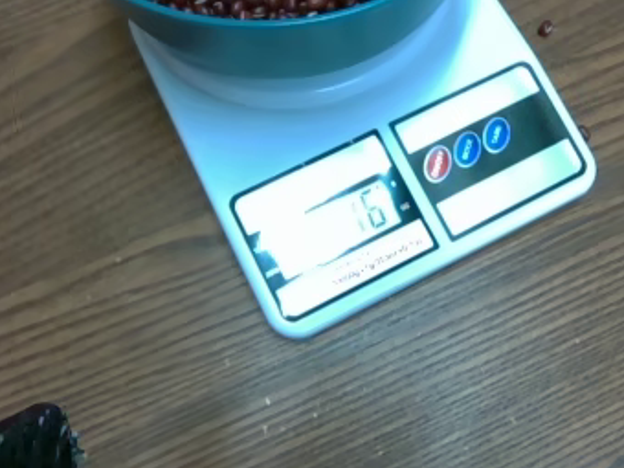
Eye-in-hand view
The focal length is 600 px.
The camera sees the point at [446, 281] at a depth of 24.8 centimetres.
The 3D distance between the point at [382, 83] and the point at [461, 105] comes to 3.5 centimetres.
In this photo, of the point at [461, 105] and the point at [224, 39], the one closer to the camera is the point at [224, 39].
The point at [61, 111] sits 28.5 centimetres from the camera.
The distance between the lens and the point at [13, 10] is 30.2 centimetres.
Relative to the camera, the point at [278, 347] sits at a depth of 24.6 centimetres.
The point at [382, 83] is at a depth of 25.0 centimetres.
